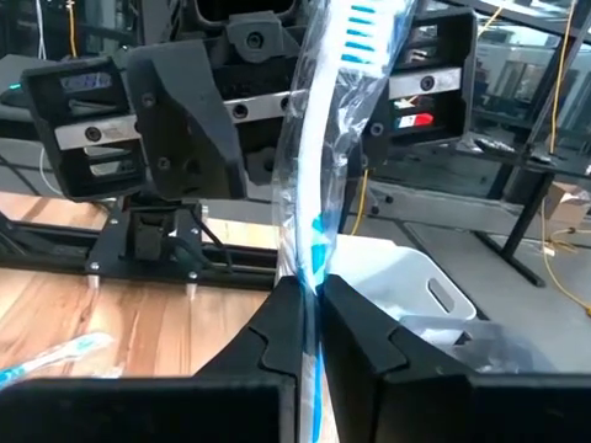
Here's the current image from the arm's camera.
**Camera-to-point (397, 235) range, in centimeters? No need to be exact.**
roughly 307 centimetres

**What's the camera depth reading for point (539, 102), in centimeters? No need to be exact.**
roughly 370 centimetres

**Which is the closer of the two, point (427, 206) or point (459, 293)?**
point (459, 293)

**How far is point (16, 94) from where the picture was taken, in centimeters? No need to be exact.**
roughly 75 centimetres

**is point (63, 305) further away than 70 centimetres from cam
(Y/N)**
N

